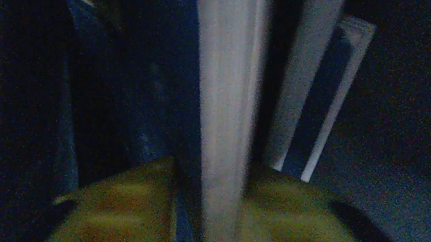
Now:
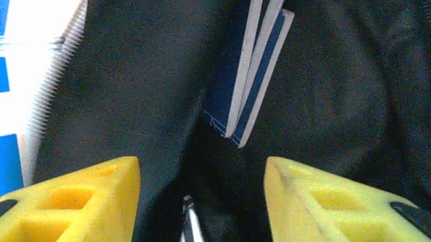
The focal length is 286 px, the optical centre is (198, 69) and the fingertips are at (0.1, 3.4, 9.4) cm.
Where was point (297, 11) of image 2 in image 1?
[383, 20]
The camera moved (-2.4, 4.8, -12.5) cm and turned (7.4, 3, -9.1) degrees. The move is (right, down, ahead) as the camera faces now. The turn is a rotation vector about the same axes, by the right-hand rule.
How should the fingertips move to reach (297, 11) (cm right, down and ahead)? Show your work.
Same point in image 1: (383, 20)
Lens distortion: small
Without the rotation = (383, 20) rotated by (-7.4, -3, 9.1) degrees = (364, 86)
Shift in y = 86 - 11 = 75 px
Pixels from centre = 86 - 69 = 17 px
Depth = (focal length · move down - pixels from centre · move ahead) / shift = (286 · 4.8 - 17 · (-12.5)) / 75 = (1372.8 - (-212.5)) / 75 = 1585.3 / 75 = 21.1 cm
Right of the camera = (x - centre x) · depth / focal length = (297 - 198) · 21.1 / 286 = 7.3 cm
Down from the camera = (y - centre y) · depth / focal length = (11 - 69) · 21.1 / 286 = -4.3 cm
From the fingertips = (right, down, depth) - fingertips = (7.3, -4.3, 21.1) - (0.1, 3.4, 9.4) = (7.2, -7.7, 11.7) cm
Between the fingers? no
